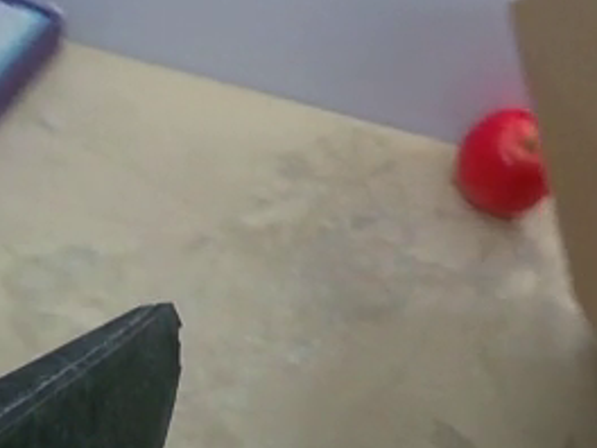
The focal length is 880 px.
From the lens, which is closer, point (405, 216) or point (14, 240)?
point (14, 240)

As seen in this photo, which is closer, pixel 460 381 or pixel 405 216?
pixel 460 381

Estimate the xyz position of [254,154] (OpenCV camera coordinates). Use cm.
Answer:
(-2.9, -4.9, 64.4)

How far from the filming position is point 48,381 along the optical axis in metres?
0.12

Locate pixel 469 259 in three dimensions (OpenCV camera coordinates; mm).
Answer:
(123, 26, 629)

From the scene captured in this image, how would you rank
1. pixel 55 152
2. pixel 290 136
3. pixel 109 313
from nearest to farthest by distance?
pixel 109 313, pixel 55 152, pixel 290 136

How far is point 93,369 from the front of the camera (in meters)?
0.12

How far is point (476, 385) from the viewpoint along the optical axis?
574mm

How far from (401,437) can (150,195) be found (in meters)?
0.23

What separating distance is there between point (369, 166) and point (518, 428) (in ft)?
0.72

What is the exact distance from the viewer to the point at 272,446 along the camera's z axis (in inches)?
20.84

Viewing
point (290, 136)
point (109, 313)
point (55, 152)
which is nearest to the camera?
point (109, 313)

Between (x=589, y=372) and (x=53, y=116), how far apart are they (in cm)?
40.3

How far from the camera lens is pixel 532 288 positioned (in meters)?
0.63

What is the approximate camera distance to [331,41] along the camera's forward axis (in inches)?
24.78

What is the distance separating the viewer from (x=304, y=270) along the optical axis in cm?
59.8

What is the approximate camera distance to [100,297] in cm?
56.2

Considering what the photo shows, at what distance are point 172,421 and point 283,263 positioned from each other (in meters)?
0.13

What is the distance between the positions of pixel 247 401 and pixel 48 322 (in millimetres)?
122

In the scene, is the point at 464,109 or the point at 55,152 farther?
the point at 464,109

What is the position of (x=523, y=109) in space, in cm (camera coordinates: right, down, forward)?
(16.4, -8.4, 62.8)

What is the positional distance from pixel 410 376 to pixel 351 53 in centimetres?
23.2

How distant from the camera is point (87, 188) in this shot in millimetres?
602
